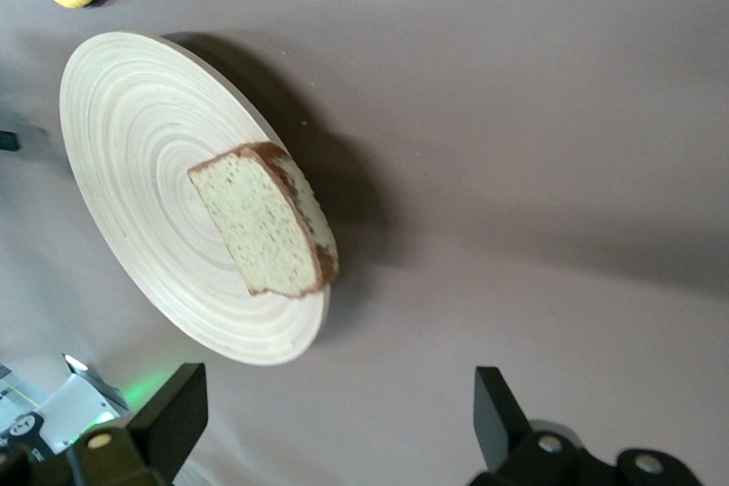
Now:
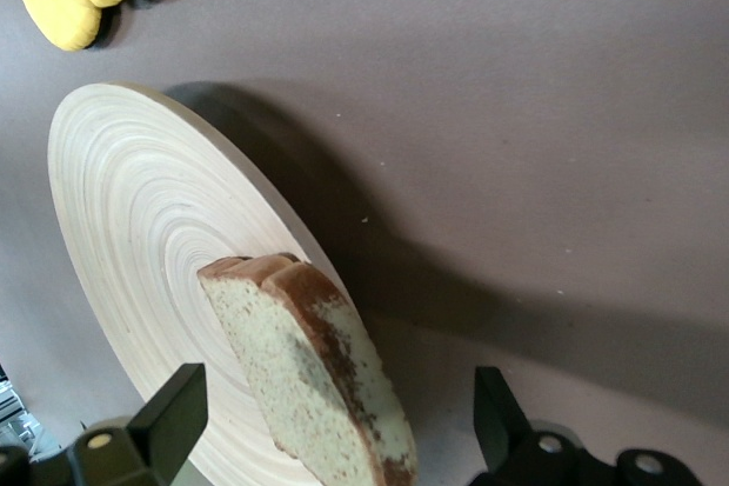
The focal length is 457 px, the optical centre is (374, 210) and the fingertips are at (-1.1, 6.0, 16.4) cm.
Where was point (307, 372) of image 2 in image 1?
[270, 204]
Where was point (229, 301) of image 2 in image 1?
[215, 182]
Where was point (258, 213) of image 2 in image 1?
[233, 118]
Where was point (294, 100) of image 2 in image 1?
[252, 43]
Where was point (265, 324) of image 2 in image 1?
[242, 184]
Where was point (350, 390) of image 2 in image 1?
[295, 204]
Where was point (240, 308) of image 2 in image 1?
[223, 183]
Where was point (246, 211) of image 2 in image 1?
[224, 119]
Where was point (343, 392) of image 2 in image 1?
[291, 205]
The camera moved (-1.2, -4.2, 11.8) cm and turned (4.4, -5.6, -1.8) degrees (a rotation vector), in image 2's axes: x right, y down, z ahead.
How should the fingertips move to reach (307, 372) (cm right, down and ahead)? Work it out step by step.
In image 1: (270, 204)
Lens distortion: small
With the camera's turn undone = (270, 204) rotated by (-4.4, 5.6, 1.8) degrees = (316, 236)
Disparity in y = 236 − 372 = -136 px
Pixels from centre = 236 − 210 = 26 px
Depth = (focal length × move down − pixels from centre × move ahead) ÷ disparity = (457 × (-4.2) − 26 × 11.8) ÷ (-136) = (-1919.4 − 306.8) ÷ (-136) = -2226.2 ÷ (-136) = 16.4 cm
Right of the camera = (x − centre x) × depth ÷ focal length = (307 − 374) × 16.4 ÷ 457 = -2.4 cm
Down from the camera = (y − centre y) × depth ÷ focal length = (372 − 210) × 16.4 ÷ 457 = 5.8 cm
From the fingertips = (right, down, depth) − fingertips = (-2.4, 5.8, 16.4) − (-1.1, 6.0, 16.4) = (-1.3, -0.2, 0.0) cm
Between the fingers? yes
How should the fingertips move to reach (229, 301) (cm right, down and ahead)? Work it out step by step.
In image 1: (215, 182)
Lens distortion: small
With the camera's turn undone = (215, 182) rotated by (-4.4, 5.6, 1.8) degrees = (264, 213)
Disparity in y = 213 − 301 = -88 px
Pixels from centre = 213 − 210 = 3 px
Depth = (focal length × move down − pixels from centre × move ahead) ÷ disparity = (457 × (-4.2) − 3 × 11.8) ÷ (-88) = (-1919.4 − 35.4) ÷ (-88) = -1954.8 ÷ (-88) = 22.2 cm
Right of the camera = (x − centre x) × depth ÷ focal length = (229 − 374) × 22.2 ÷ 457 = -7.0 cm
Down from the camera = (y − centre y) × depth ÷ focal length = (301 − 210) × 22.2 ÷ 457 = 4.4 cm
From the fingertips = (right, down, depth) − fingertips = (-7.0, 4.4, 22.2) − (-1.1, 6.0, 16.4) = (-5.9, -1.6, 5.8) cm
Between the fingers? no
